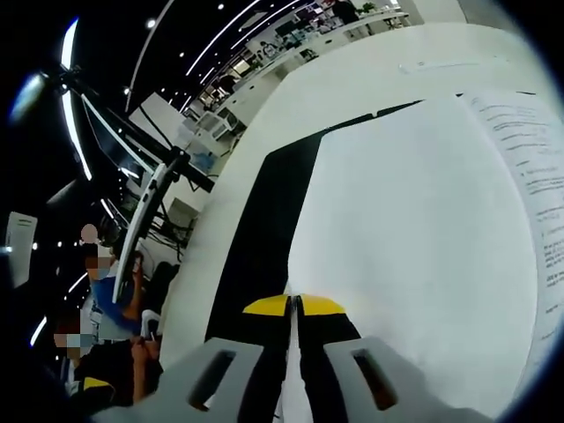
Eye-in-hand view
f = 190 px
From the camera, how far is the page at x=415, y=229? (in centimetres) Approximately 9.8 centimetres.
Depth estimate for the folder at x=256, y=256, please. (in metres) I'd estimate 0.189 metres.
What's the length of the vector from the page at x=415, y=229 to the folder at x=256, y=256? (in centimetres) Close to 14.9 centimetres.
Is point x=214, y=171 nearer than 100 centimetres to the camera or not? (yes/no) no
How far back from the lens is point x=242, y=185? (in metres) Approximately 0.302 metres.
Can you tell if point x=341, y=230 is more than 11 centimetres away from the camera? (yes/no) yes
